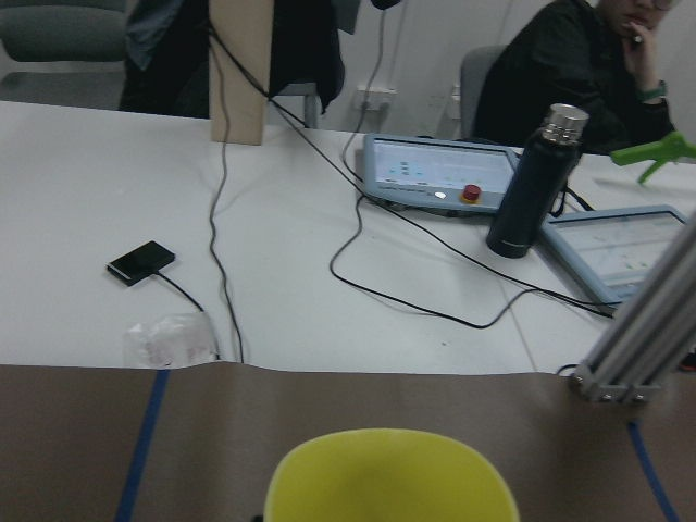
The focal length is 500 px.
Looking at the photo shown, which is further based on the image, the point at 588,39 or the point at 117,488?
the point at 588,39

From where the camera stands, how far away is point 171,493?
1.140ft

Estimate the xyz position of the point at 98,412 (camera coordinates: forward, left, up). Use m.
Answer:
(0.386, 0.191, -0.115)

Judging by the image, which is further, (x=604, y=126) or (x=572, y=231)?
(x=604, y=126)

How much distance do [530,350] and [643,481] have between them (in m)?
0.237

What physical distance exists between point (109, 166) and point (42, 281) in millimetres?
272

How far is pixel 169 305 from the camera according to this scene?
24.06 inches

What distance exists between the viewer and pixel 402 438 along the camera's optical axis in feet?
0.545

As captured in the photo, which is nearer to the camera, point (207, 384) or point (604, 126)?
point (207, 384)

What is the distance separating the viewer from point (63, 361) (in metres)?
0.534

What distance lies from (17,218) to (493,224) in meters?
0.682

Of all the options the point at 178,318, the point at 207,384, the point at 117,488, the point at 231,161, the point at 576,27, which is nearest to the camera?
the point at 117,488

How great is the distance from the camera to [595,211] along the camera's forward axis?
0.850 metres

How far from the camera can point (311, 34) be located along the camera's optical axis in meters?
1.100

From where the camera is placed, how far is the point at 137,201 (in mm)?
759

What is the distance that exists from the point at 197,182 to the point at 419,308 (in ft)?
1.366

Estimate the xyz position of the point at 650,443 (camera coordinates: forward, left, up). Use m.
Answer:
(0.429, -0.259, -0.154)

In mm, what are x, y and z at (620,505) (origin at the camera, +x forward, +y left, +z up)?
(383, -208, -185)

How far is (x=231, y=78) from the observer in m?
0.849

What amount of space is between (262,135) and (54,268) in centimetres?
42.9

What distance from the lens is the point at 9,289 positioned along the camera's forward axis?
598mm

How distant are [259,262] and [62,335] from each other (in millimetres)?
249

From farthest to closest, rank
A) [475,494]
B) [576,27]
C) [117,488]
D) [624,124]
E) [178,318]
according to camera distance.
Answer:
1. [624,124]
2. [576,27]
3. [178,318]
4. [117,488]
5. [475,494]
